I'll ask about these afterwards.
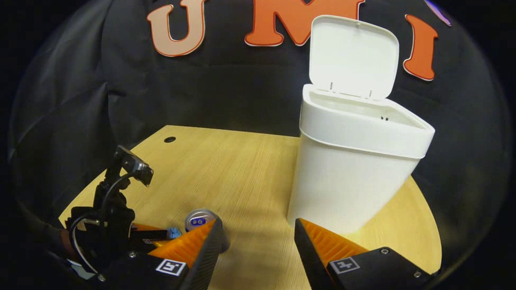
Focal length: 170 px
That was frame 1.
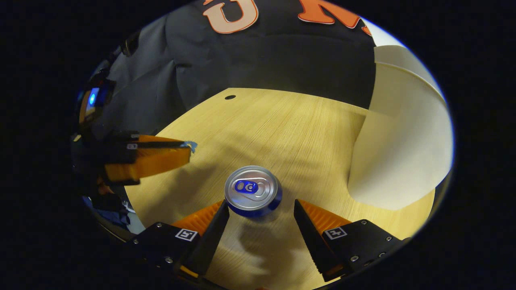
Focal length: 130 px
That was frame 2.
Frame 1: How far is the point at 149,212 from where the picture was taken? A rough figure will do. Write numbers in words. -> thirty-two centimetres
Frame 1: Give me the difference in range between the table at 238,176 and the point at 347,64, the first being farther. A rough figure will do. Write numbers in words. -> eighteen centimetres
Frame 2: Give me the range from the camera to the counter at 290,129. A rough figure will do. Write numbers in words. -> thirty-three centimetres
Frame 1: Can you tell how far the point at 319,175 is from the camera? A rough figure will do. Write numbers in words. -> twenty-one centimetres
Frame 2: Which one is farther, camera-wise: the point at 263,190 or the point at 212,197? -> the point at 212,197
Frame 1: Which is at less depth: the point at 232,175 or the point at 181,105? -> the point at 232,175
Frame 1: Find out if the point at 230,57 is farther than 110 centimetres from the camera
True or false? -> false
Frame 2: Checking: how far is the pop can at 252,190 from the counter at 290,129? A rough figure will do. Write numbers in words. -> twenty-five centimetres
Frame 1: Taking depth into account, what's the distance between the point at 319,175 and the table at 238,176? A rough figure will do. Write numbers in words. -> twenty-eight centimetres
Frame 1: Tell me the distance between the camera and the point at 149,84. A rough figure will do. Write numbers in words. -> sixty-one centimetres
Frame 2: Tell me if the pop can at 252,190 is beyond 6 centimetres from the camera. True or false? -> true
